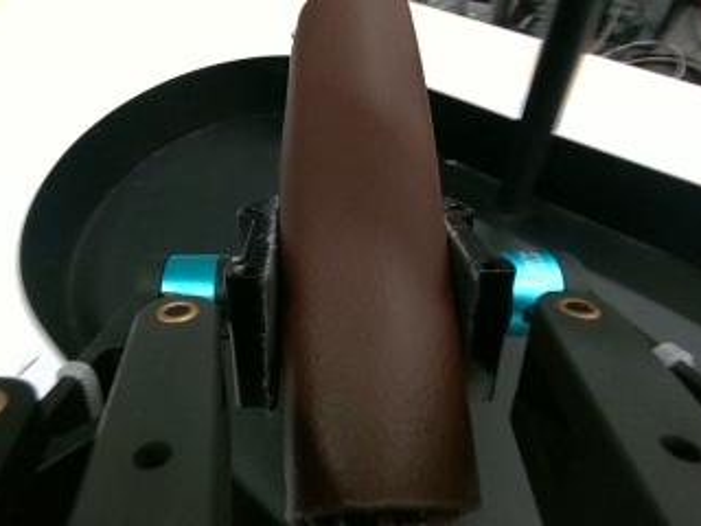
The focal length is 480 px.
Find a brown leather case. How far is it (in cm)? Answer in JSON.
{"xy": [380, 452], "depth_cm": 7.0}
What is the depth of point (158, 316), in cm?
7.3
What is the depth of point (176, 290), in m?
0.085
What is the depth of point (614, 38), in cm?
123.9
